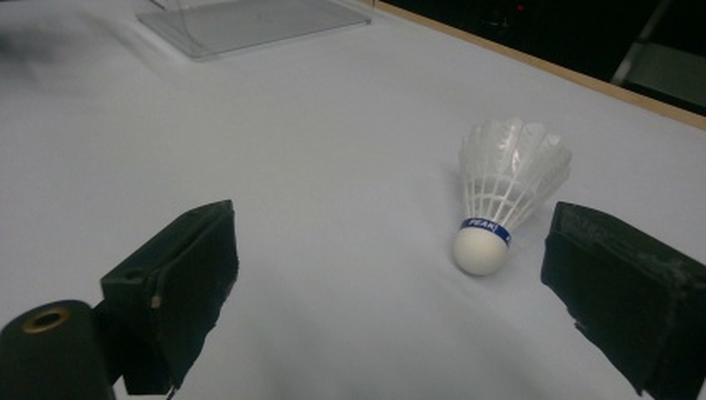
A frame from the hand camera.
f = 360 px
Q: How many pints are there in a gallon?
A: There are 8 pints in a gallon.
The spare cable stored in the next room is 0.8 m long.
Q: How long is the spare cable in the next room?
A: The spare cable is 0.8 m long.
Q: distance camera the point at (80, 367)
Use a full sentence.
A: The depth of the point at (80, 367) is 50mm.
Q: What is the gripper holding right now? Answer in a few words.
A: Nothing, it's open
Q: Could you check if the point at (403, 170) is closer to the camera than 380mm?
A: Yep.
Q: Please determine whether the point at (498, 159) is closer to the camera than the point at (178, 50).
A: Yep.
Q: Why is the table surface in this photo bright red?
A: The table surface isn't red; it looks white or pale grey.
Q: What distance is the shuttlecock at (503, 195) from the camera at? Use a full sentence.
A: The z-distance from the camera to the shuttlecock at (503, 195) is 184mm.
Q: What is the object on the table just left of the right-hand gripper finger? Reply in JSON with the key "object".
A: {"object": "shuttlecock"}
